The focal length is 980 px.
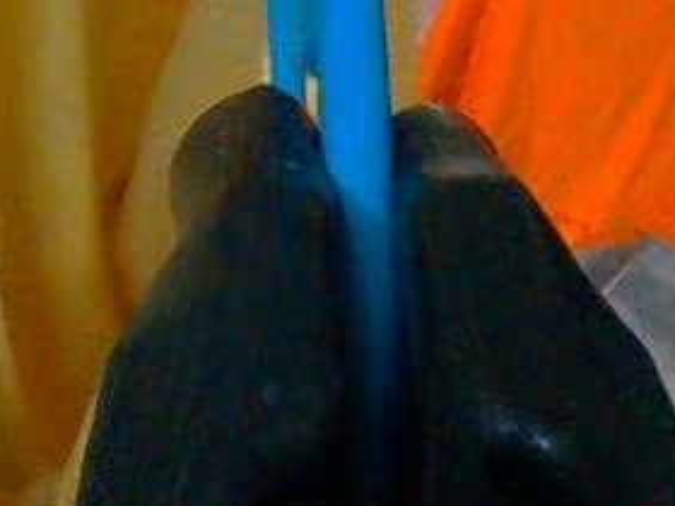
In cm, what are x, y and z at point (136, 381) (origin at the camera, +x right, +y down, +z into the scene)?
(-1.3, 0.8, 6.3)

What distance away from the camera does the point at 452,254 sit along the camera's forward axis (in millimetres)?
70

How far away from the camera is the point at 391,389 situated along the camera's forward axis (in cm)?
7.3

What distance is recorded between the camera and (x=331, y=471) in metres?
0.063

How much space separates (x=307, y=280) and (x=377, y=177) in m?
0.016

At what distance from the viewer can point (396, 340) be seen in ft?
0.242

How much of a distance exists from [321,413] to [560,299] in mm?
19

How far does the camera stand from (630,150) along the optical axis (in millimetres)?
772

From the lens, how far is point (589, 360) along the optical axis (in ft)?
0.213

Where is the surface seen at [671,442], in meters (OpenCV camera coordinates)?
(0.021, 0.012, 0.065)

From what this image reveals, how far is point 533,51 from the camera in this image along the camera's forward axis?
0.693m

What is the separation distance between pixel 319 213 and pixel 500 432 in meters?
0.021

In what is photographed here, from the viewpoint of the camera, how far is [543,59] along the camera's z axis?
69.9 centimetres

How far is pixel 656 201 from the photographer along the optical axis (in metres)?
0.822

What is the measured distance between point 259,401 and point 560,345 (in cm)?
2.0

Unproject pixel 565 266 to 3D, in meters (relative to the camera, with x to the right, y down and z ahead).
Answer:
(0.016, 0.001, 0.071)
